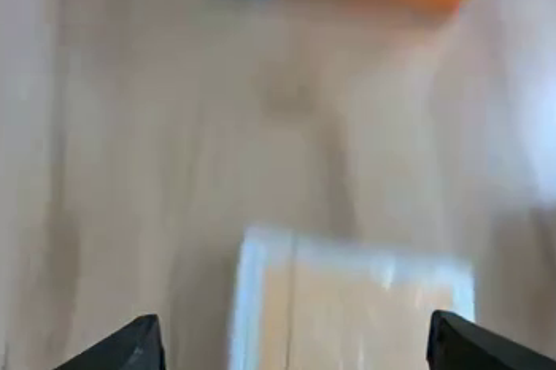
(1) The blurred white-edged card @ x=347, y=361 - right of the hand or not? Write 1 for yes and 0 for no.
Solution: 1
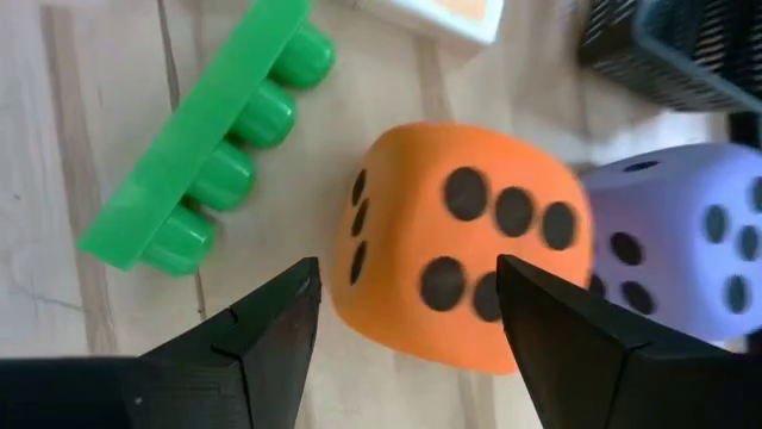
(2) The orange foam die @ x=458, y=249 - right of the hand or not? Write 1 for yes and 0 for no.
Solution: 1
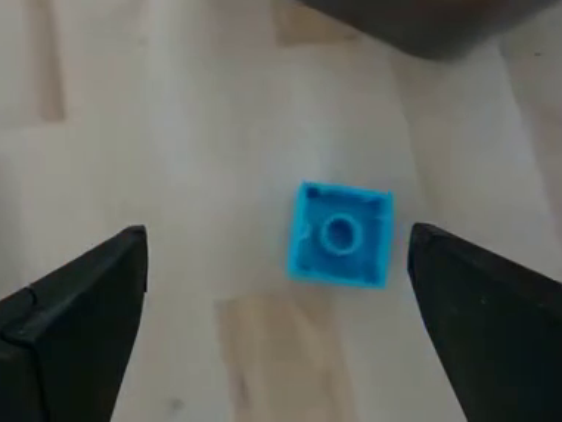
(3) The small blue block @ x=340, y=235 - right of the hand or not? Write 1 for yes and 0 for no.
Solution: 1
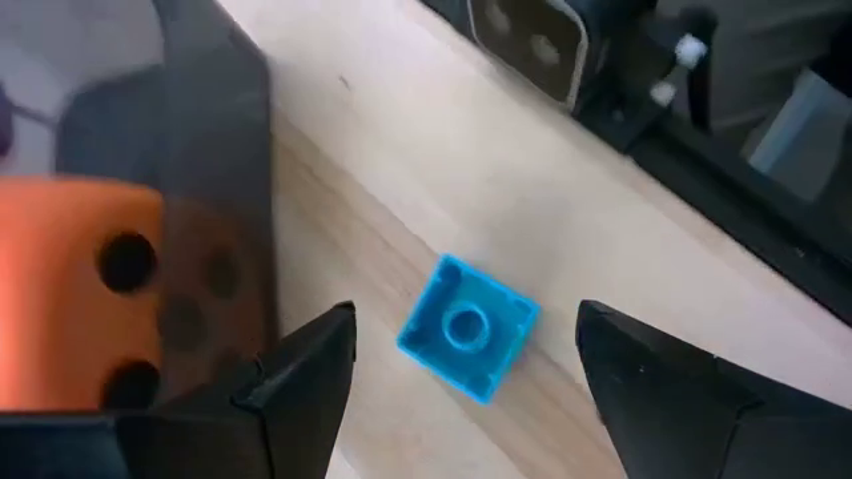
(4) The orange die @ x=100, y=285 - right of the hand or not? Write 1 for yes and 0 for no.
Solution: 0
